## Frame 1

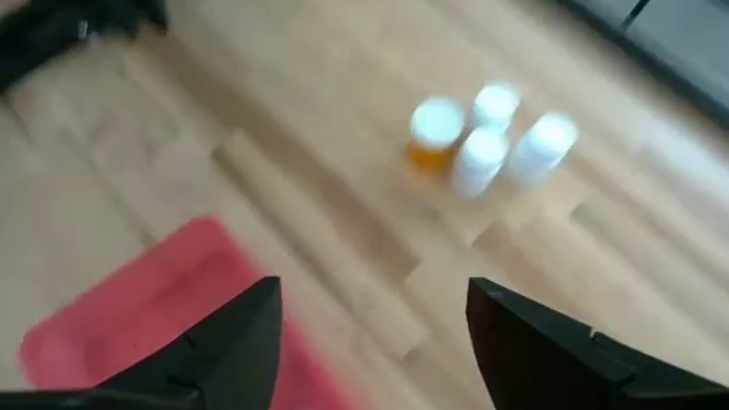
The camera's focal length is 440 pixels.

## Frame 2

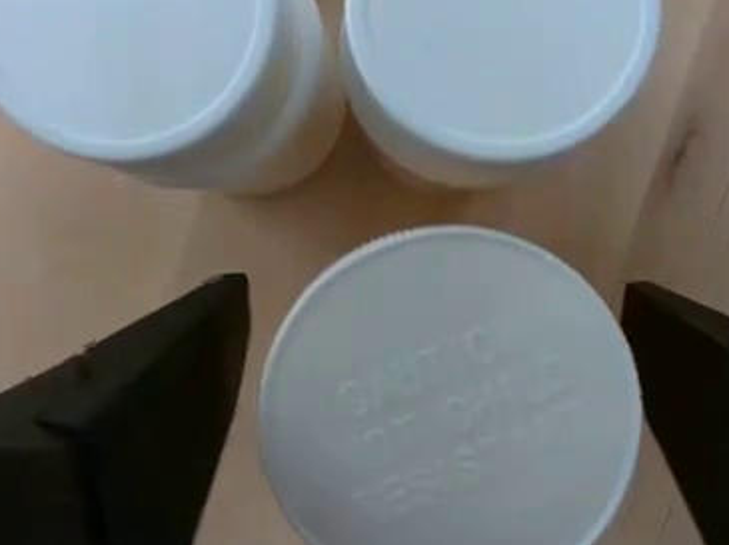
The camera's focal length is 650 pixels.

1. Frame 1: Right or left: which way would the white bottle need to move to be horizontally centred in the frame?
left
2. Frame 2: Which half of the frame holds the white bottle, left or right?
left
